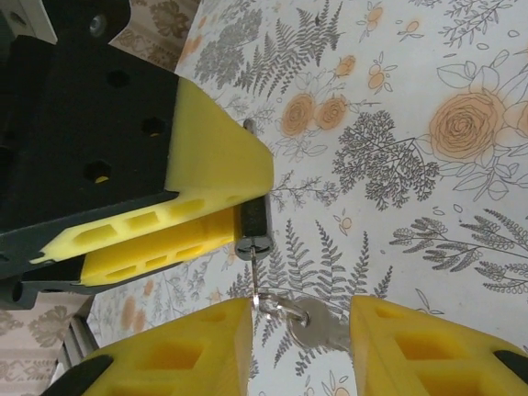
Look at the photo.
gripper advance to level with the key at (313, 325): 9.3 centimeters
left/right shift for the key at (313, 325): 1.0 centimeters right
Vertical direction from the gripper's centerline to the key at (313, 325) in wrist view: down
